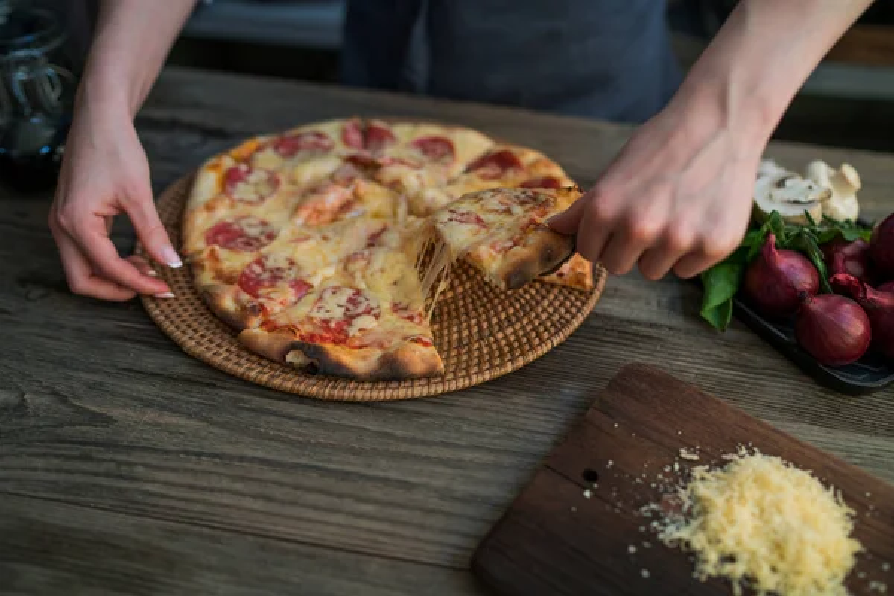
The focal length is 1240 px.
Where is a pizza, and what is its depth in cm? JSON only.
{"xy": [361, 237], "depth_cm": 98.6}
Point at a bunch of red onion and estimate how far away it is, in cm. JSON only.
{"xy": [811, 307], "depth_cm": 87.7}
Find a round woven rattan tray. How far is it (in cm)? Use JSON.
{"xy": [459, 328], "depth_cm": 91.9}
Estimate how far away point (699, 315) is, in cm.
95.2
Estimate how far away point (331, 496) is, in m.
0.81
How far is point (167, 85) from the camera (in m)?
1.24
